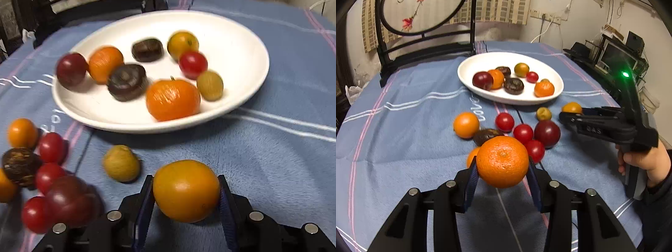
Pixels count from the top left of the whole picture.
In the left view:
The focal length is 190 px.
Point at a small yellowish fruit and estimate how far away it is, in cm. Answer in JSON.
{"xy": [121, 163], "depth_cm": 12.7}
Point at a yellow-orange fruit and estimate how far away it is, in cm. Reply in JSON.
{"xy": [186, 191], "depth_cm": 9.7}
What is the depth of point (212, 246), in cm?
10.7
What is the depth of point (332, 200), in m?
0.11
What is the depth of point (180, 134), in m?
0.16
